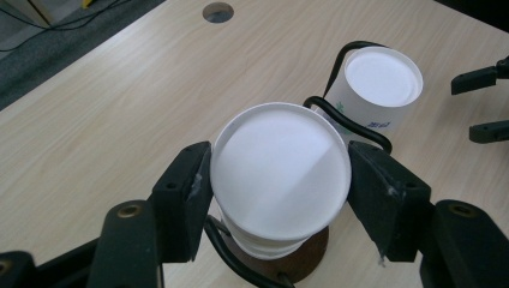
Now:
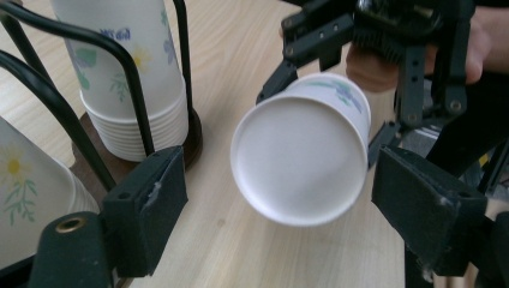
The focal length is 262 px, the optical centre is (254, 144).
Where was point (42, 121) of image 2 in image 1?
hidden
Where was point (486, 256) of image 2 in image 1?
on the gripper
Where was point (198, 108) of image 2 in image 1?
hidden
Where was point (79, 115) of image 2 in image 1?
hidden
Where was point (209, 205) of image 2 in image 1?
hidden
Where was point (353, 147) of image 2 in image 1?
moved
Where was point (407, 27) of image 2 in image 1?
out of view
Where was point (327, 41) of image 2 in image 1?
moved
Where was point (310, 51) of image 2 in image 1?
moved
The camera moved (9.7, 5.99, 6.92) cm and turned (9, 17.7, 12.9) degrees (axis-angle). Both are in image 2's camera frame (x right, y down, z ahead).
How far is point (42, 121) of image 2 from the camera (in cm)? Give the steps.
In image 1: hidden, so can't triangulate
Estimated depth ≈ 23.4 cm
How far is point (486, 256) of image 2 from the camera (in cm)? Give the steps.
In image 1: it moves with the camera, so can't triangulate
Estimated depth ≈ 5.9 cm
